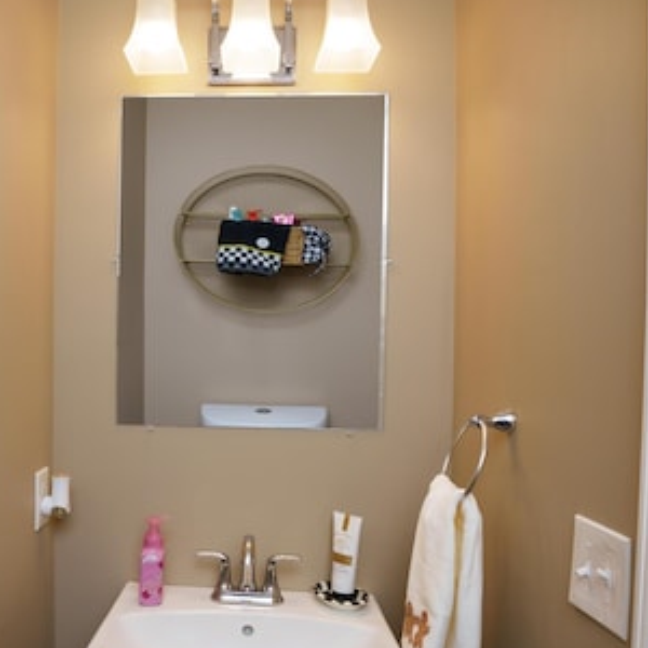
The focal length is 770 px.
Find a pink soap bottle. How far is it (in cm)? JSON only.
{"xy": [152, 562], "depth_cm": 150.7}
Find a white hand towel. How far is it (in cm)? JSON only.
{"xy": [446, 595], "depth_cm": 122.6}
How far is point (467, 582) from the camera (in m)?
1.217
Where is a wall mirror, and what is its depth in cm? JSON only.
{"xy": [251, 312], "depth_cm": 157.2}
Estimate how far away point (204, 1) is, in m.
1.562
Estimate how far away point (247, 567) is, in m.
1.531
